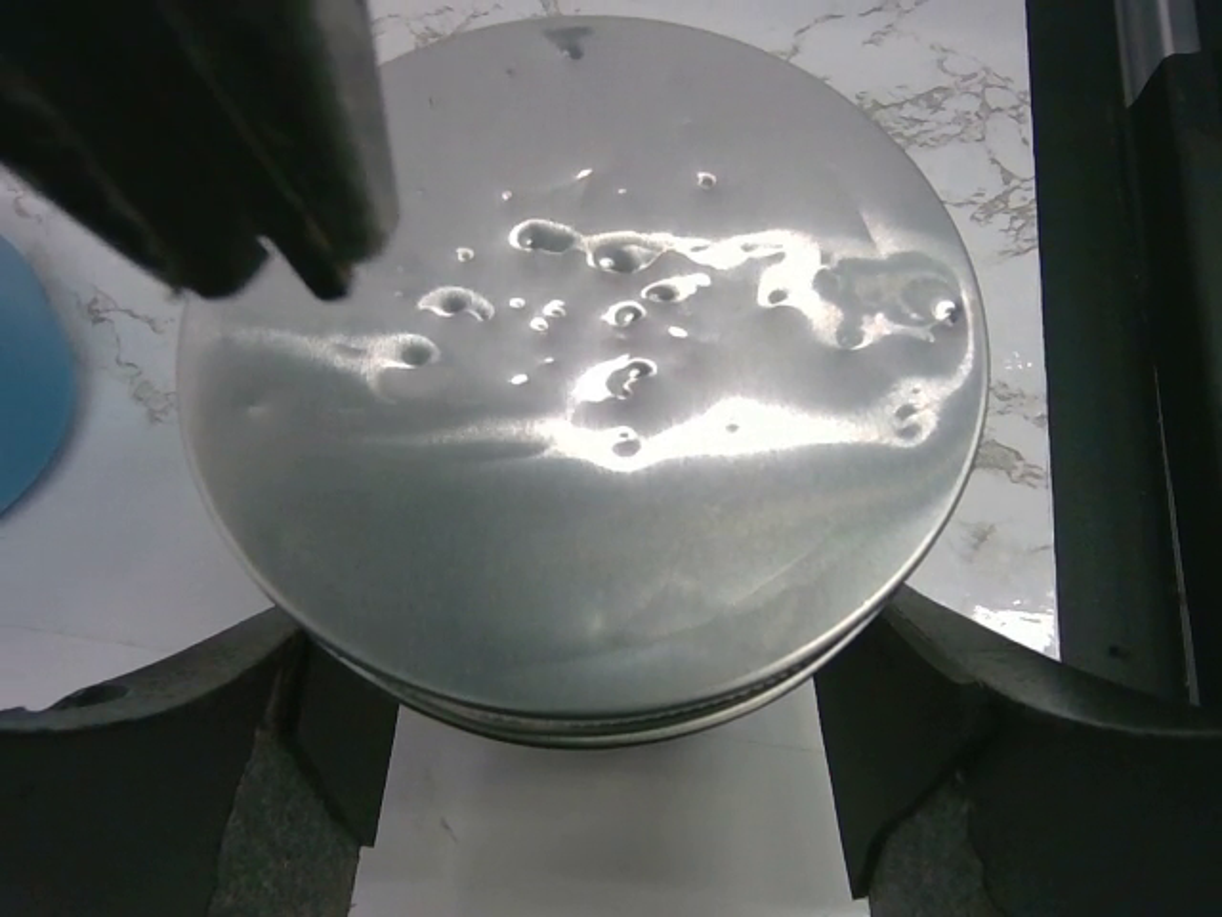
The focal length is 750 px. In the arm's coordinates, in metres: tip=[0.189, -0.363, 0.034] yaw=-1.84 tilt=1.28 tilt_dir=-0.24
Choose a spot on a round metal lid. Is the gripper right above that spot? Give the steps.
Round metal lid: at (621, 440)
Where the gripper would land: (613, 555)
Error right in the picture ≈ 0.007 m
Error up in the picture ≈ -0.011 m, ignoring height (the point only appears above the landing spot because of the viewpoint)
Picture right, in the arm's axes = (cos(yaw), sin(yaw)) = (cos(-1.84), sin(-1.84)) = (-0.266, -0.964)
Picture up, in the arm's axes = (-sin(yaw), cos(yaw)) = (0.964, -0.266)
Move = error right × picture right + error up × picture up = 0.007 × (-0.266, -0.964) + (-0.011) × (0.964, -0.266) = (-0.012, -0.004) m
Goal = tip + move = (0.189, -0.363) + (-0.012, -0.004) = (0.177, -0.367) m
Distance to move = √((-0.012)² + (-0.004)²) = 0.013 m
Lined up (within 0.02 m)? 0.013 < 0.02, so yes
